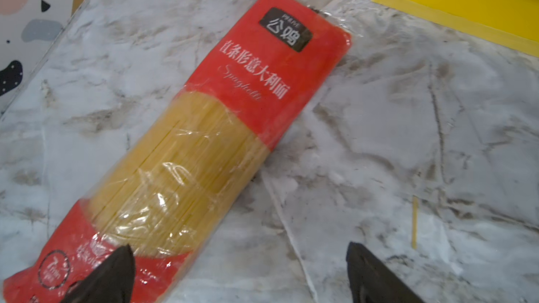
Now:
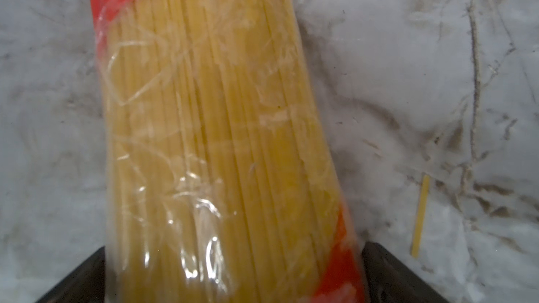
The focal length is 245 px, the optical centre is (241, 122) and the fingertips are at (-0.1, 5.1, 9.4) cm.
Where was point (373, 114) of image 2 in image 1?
[376, 162]
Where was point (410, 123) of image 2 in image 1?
[400, 165]
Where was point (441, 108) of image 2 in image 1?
[419, 153]
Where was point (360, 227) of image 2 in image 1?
[378, 233]
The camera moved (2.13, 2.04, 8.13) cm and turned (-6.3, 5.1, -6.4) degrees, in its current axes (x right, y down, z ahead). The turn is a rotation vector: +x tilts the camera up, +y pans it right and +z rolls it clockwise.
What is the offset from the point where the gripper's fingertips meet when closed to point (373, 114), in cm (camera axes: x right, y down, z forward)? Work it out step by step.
Same point in image 1: (376, 162)
Lens distortion: small, but non-square pixels can throw off triangulation
Estimated depth ≈ 11.1 cm
Right of the camera = (x - centre x) × depth / focal length = (373 - 241) × 11.1 / 245 = 6.0 cm
Down from the camera = (y - centre y) × depth / focal length = (114 - 122) × 11.1 / 245 = -0.4 cm
Offset = (right, down, depth) - fingertips = (6.0, -0.4, 11.1) - (-0.1, 5.1, 9.4) = (6.1, -5.5, 1.7) cm
Between the fingers? no
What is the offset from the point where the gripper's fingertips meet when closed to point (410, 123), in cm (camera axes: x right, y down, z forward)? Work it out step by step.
Same point in image 1: (400, 165)
Lens distortion: small
Corrected for the turn = (400, 165) rotated by (6.3, -5.1, 6.4) degrees = (365, 151)
Disparity in x = 365 - 410 = -45 px
Pixels from centre = 365 - 241 = 124 px
Depth = (focal length × move right - pixels from centre × move ahead) / disparity = (245 × 2.13 - 124 × 8.13) / (-45) = (521.85 - 1008.12) / (-45) = -486.27 / (-45) = 10.8 cm
Right of the camera = (x - centre x) × depth / focal length = (410 - 241) × 10.8 / 245 = 7.4 cm
Down from the camera = (y - centre y) × depth / focal length = (123 - 122) × 10.8 / 245 = 0.0 cm
Offset = (right, down, depth) - fingertips = (7.4, 0.0, 10.8) - (-0.1, 5.1, 9.4) = (7.5, -5.1, 1.4) cm
Between the fingers? no
